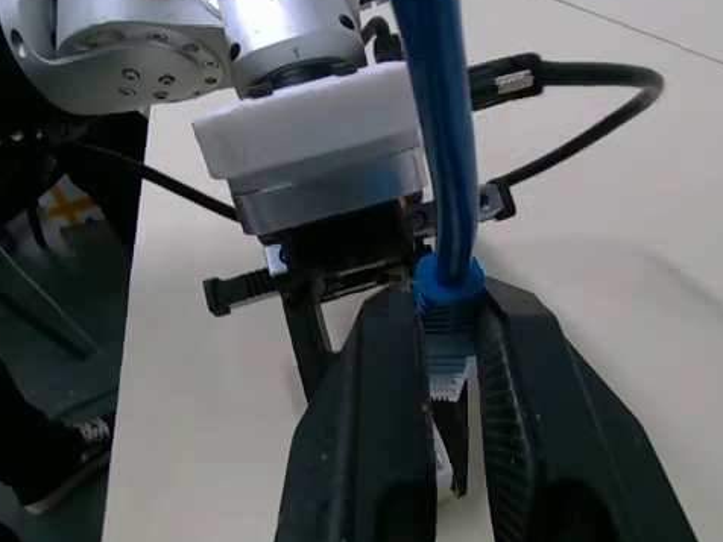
The actual distance between the spot at pixel <722, 286> and the spot at pixel <520, 267> is close to 8.0 cm.
Comparing the spot at pixel <722, 286> and the spot at pixel <577, 372>, the more distant object is the spot at pixel <722, 286>.
The z-distance from the camera to the spot at pixel <356, 346> is 7.4 cm.
